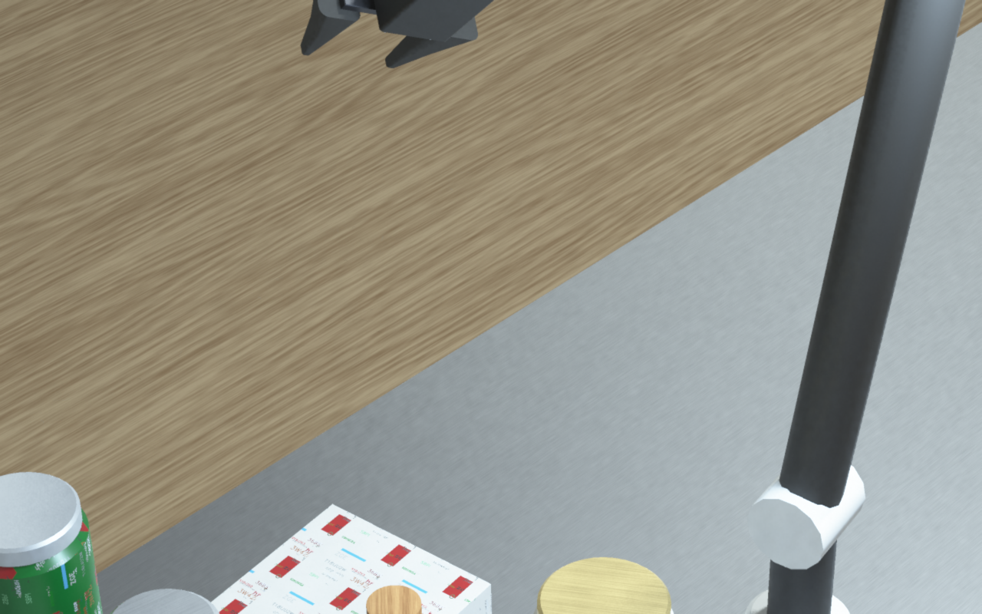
Between the spot at 272,590 and the spot at 947,382, how far is it, in feet? Format: JSON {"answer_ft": 1.8}
Quick check: how far is the spot at 21,453 from the spot at 230,116, in feet? Format: JSON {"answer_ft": 2.8}
Tell me the distance between the camera and the spot at 21,453. I need it in feet. Format: JSON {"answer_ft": 10.3}
Between the spot at 230,116 and the spot at 786,269, which is at greater depth? Format: JSON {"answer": "spot at 230,116"}
what is distance of the spot at 947,382 to the camera
I need it in feet. Format: JSON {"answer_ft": 6.0}
What's the camera depth reading for the spot at 880,259, in feet? Format: JSON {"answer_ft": 4.5}
If you stretched a string from the spot at 786,269 straight to the spot at 430,576, how long would it be, in feet? Format: JSON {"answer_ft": 1.6}
Find out if the spot at 272,590 is farther than 8 ft from the camera
Format: JSON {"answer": false}
